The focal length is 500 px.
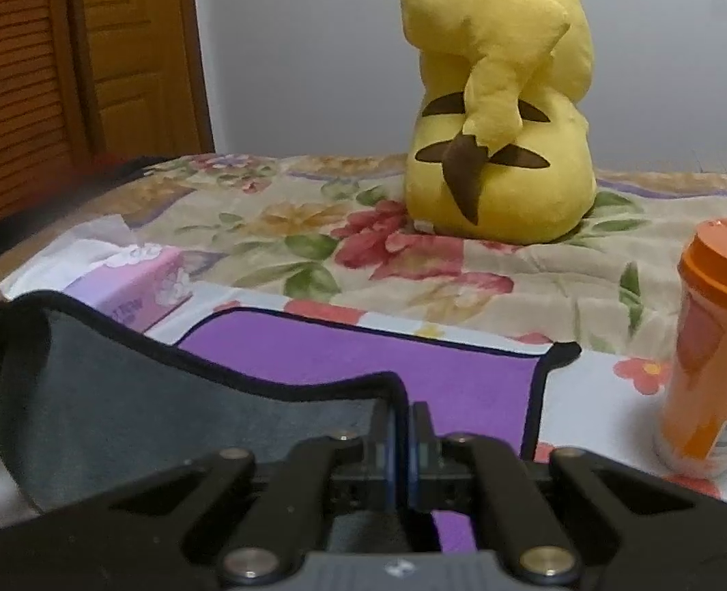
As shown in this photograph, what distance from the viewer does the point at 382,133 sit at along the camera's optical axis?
1.687 meters

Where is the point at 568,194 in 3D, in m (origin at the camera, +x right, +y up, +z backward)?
(0.239, 0.119, -0.550)

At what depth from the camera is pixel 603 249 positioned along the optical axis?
1.738ft

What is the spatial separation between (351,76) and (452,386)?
1.533 metres

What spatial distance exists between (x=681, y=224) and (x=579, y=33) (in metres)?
0.281

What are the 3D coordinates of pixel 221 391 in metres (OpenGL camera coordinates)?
(-0.054, -0.036, -0.183)

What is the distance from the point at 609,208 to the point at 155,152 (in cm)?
159.2

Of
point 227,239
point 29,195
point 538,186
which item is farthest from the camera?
point 29,195

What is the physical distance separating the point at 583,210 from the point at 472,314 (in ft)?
0.845

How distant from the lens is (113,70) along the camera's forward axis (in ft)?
4.762

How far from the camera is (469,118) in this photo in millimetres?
510

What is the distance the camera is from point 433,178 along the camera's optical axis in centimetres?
56.8

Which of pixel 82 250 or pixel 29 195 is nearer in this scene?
pixel 82 250

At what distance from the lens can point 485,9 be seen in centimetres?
45.5

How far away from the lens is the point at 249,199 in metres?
0.816

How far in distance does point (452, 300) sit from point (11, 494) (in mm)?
410

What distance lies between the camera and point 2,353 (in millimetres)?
227

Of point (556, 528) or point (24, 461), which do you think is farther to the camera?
point (24, 461)

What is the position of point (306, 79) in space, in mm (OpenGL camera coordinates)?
(-213, 774, -1701)

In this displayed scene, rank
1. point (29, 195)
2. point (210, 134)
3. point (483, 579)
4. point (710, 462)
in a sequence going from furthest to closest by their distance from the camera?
point (210, 134) > point (29, 195) > point (710, 462) > point (483, 579)

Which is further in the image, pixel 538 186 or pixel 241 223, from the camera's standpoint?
pixel 241 223

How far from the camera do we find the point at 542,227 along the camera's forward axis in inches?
21.82

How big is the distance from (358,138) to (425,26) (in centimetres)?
125.9
